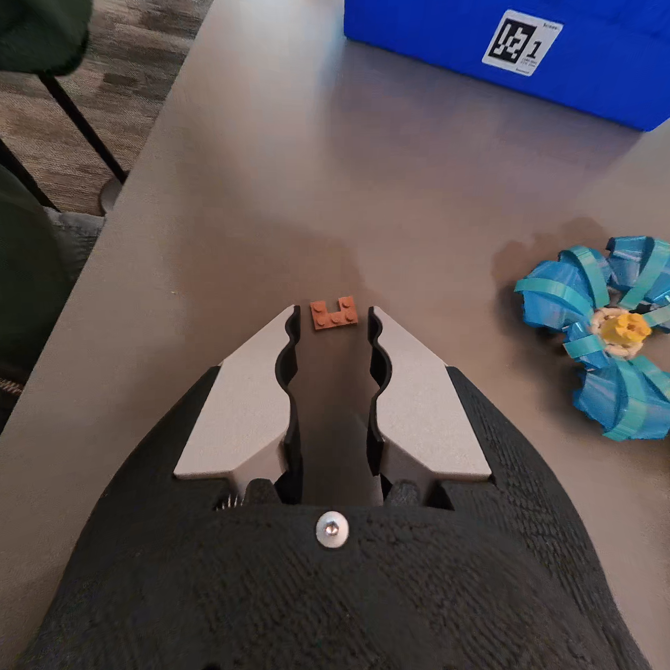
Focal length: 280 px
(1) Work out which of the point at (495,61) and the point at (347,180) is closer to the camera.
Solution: Between the point at (347,180) and the point at (495,61), the nearer to the camera turns out to be the point at (347,180).
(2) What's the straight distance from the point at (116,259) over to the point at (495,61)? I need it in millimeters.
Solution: Taking depth into account, the point at (116,259) and the point at (495,61) are 303 millimetres apart.
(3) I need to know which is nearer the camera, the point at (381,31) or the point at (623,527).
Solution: For the point at (381,31) versus the point at (623,527), closer to the camera is the point at (623,527).
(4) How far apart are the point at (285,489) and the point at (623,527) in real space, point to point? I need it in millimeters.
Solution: The straight-line distance between the point at (285,489) and the point at (623,527) is 167 millimetres.
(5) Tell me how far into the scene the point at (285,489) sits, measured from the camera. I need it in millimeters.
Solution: Measured from the camera, the point at (285,489) is 129 millimetres away.
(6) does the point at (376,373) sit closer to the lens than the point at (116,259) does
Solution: Yes
